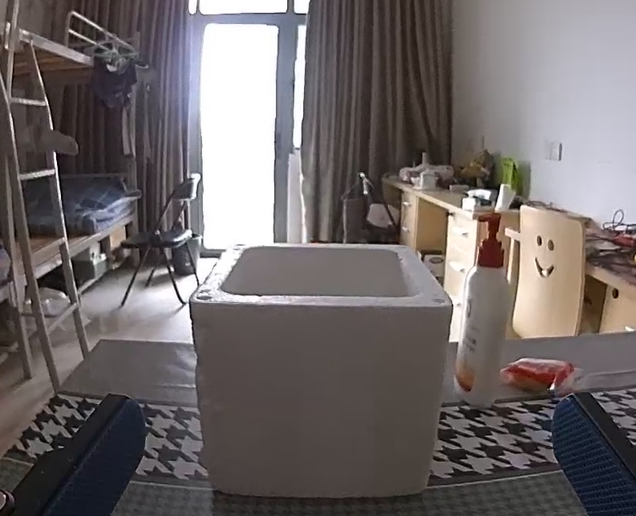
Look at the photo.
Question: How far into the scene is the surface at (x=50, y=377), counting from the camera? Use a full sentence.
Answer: The picture puts the surface at (x=50, y=377) at a depth of 173 centimeters.

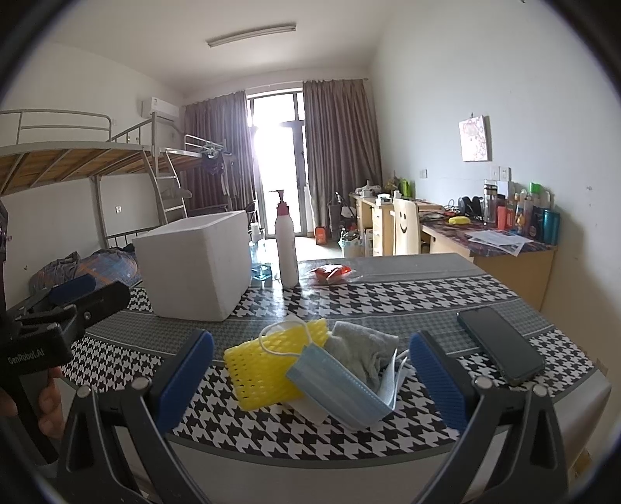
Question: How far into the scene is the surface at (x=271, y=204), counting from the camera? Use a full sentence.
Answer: The picture puts the surface at (x=271, y=204) at a depth of 400 centimeters.

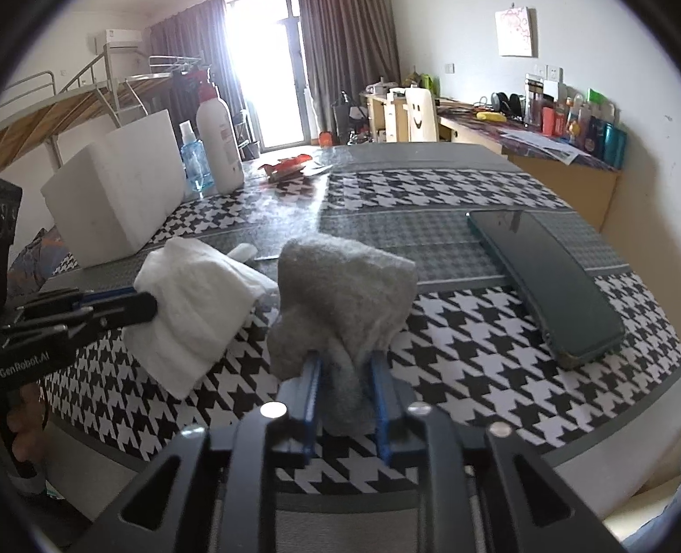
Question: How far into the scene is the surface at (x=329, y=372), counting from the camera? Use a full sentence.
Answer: The picture puts the surface at (x=329, y=372) at a depth of 12 centimeters.

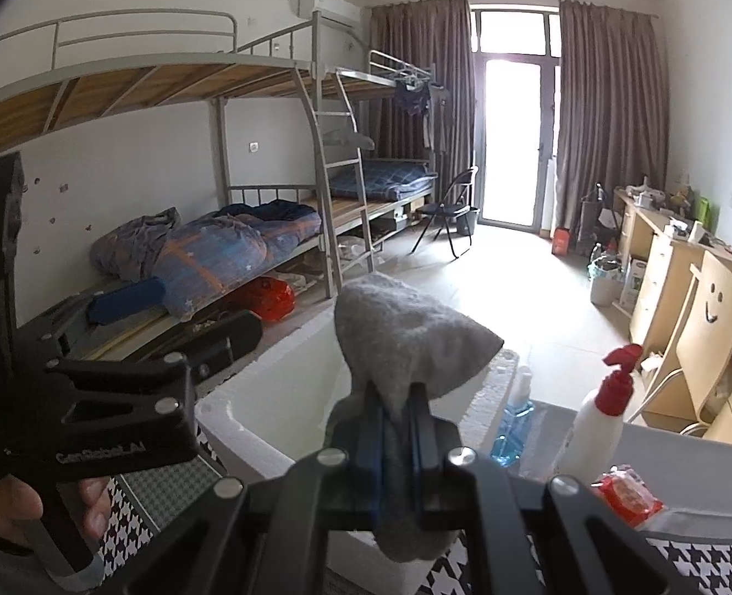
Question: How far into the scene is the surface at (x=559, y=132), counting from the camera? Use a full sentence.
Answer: The picture puts the surface at (x=559, y=132) at a depth of 271 centimeters.

